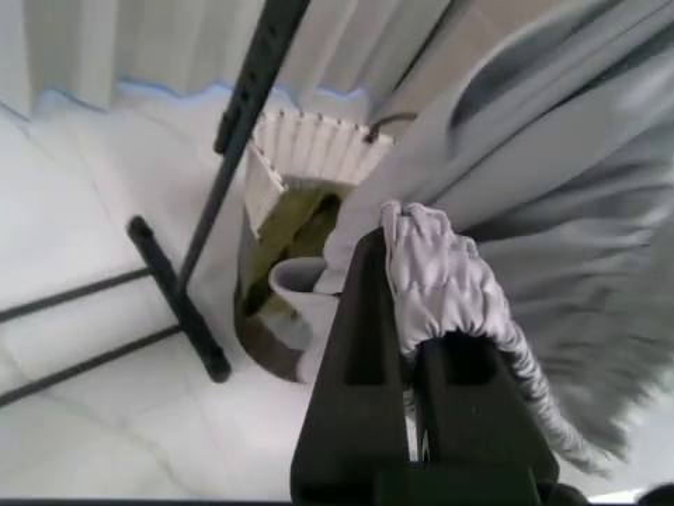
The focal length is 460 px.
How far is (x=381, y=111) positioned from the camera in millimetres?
1620

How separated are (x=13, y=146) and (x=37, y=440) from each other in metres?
0.65

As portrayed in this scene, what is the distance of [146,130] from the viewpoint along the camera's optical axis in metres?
1.22

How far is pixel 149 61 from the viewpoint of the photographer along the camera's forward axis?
1.21 meters

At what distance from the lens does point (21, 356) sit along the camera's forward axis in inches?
31.80

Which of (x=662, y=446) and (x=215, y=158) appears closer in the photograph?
(x=662, y=446)

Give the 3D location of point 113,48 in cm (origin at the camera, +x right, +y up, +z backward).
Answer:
(-50.1, 45.9, -103.4)

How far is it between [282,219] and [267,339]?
355 millimetres

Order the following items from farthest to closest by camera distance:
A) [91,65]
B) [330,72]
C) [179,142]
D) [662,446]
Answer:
1. [330,72]
2. [179,142]
3. [91,65]
4. [662,446]

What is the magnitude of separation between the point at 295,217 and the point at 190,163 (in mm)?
727

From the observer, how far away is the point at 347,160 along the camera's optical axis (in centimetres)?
88.4

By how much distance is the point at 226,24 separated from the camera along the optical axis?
122.0 centimetres

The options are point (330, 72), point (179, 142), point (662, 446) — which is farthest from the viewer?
point (330, 72)

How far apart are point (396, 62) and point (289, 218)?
129.3 cm

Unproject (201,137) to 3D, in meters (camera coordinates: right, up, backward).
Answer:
(-0.379, 0.326, -1.296)

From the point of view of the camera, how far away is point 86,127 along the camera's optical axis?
1.14 m

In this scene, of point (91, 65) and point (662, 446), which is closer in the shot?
point (662, 446)

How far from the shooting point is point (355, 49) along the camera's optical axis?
1.54 metres

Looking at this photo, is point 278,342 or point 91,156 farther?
point 91,156

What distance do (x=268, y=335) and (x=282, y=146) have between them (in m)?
0.35

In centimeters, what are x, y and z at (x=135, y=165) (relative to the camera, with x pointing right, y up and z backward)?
(-49.7, 21.8, -114.4)

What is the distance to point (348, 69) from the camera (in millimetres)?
1606

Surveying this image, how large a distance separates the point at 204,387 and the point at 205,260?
301 mm
